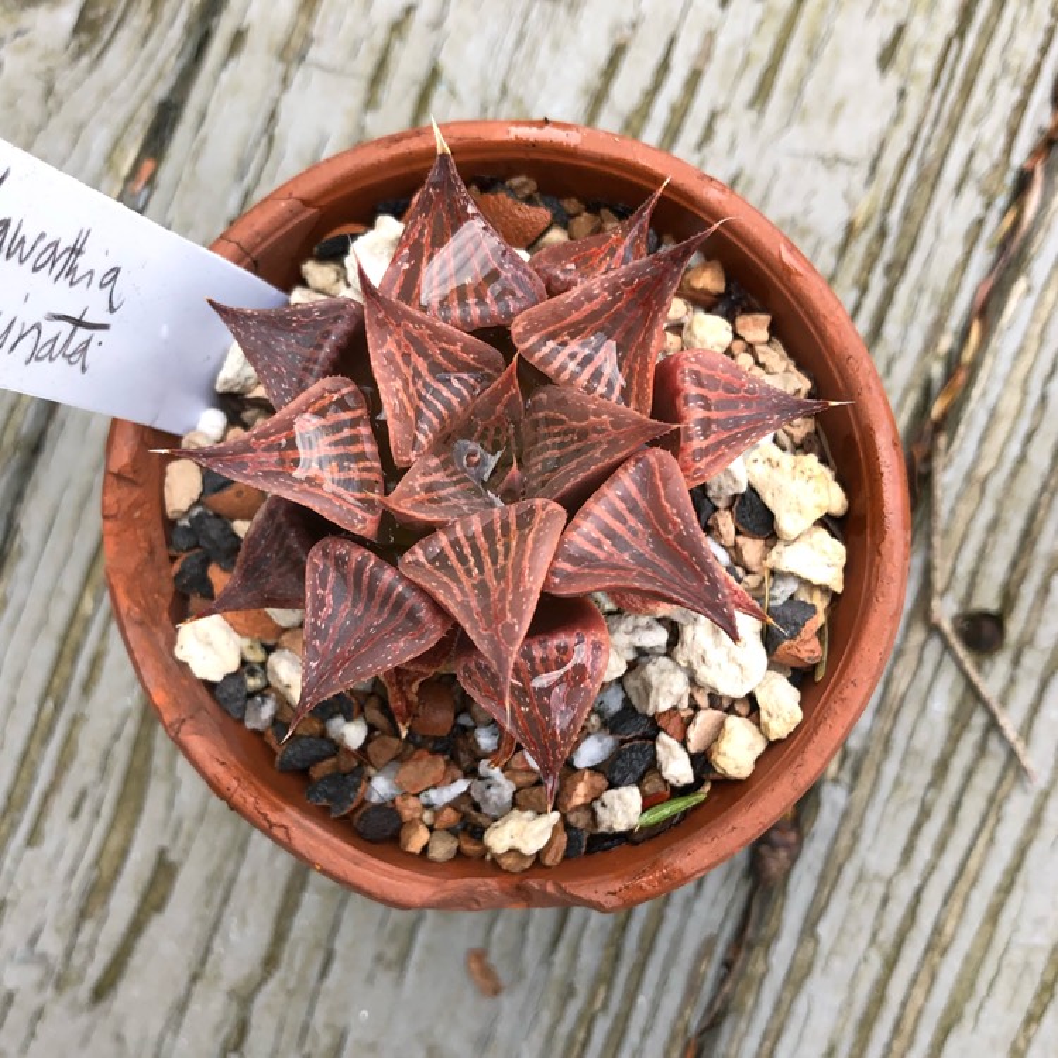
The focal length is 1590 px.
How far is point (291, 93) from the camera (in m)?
0.213
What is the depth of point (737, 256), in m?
0.184
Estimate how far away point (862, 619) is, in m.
0.178
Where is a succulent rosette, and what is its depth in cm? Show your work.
Pixel: (488, 467)
Endpoints: (291, 727), (703, 236)
Apparent size = √((703 - 291)² + (727 - 236)²) = 641 px
Real size ≈ 6.2 cm
Distance = focal length · real size / apparent size = 1590 · 6.2 / 641 = 15.4 cm
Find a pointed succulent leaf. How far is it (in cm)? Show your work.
Pixel: (545, 683)
Endpoints: (521, 744), (579, 598)
Apparent size = √((579 - 521)² + (744 - 598)²) = 157 px
Real size ≈ 1.5 cm
Distance = focal length · real size / apparent size = 1590 · 1.5 / 157 = 15.2 cm
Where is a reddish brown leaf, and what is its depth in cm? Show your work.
Pixel: (311, 456)
Endpoints: (178, 450), (381, 470)
Apparent size = √((381 - 178)² + (470 - 450)²) = 204 px
Real size ≈ 1.9 cm
Distance = focal length · real size / apparent size = 1590 · 1.9 / 204 = 14.8 cm
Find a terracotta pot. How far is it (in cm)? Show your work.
Pixel: (842, 426)
Endpoints: (272, 838), (786, 240)
Apparent size = √((786 - 272)² + (838 - 240)²) = 789 px
Real size ≈ 9.0 cm
Distance = focal length · real size / apparent size = 1590 · 9.0 / 789 = 18.1 cm
